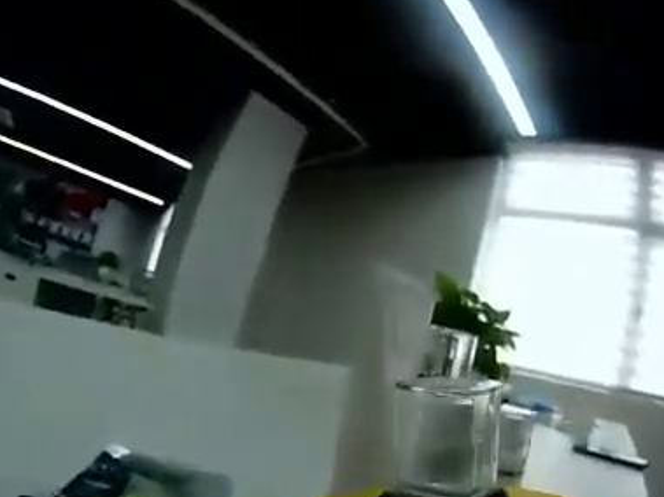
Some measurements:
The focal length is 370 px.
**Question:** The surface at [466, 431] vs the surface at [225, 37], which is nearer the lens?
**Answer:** the surface at [466, 431]

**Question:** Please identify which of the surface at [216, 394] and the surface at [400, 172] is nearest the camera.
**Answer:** the surface at [216, 394]

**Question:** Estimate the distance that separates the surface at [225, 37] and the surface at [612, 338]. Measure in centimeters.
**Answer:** 345 cm

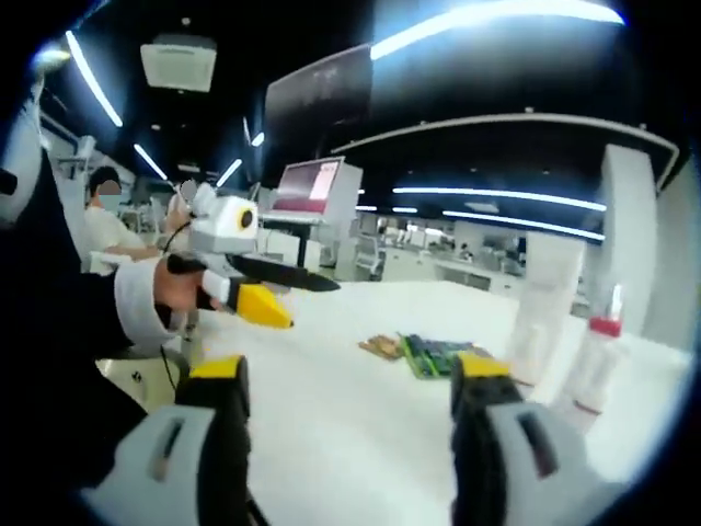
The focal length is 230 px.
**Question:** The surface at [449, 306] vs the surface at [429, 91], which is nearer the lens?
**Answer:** the surface at [449, 306]

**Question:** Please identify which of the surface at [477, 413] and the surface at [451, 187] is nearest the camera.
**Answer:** the surface at [477, 413]

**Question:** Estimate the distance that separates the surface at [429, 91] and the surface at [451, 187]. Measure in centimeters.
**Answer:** 282 cm

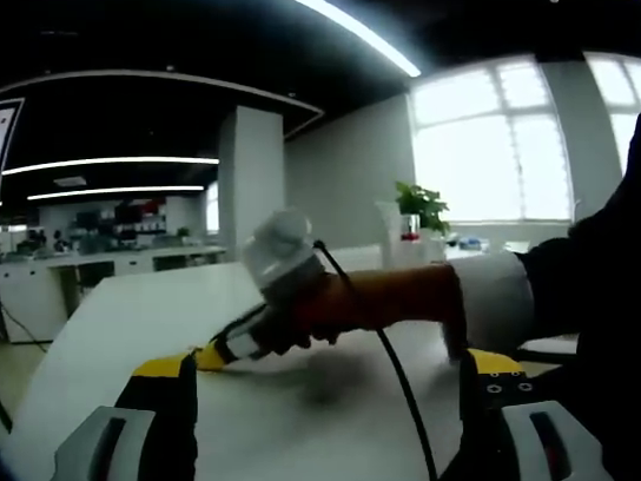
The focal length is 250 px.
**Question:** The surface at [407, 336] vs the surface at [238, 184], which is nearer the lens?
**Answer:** the surface at [407, 336]

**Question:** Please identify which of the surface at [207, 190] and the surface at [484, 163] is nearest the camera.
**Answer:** the surface at [484, 163]

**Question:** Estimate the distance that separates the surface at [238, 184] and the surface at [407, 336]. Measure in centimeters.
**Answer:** 290 cm

